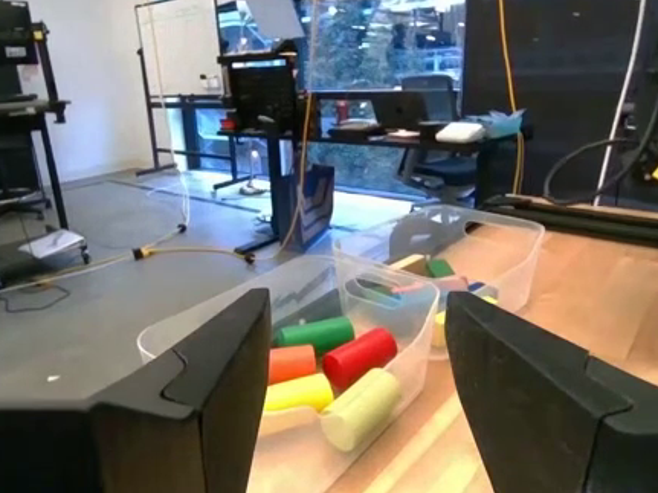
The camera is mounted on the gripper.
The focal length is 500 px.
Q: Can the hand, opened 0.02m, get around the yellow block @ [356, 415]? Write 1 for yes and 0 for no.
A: 0
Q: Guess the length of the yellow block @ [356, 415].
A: 0.065m
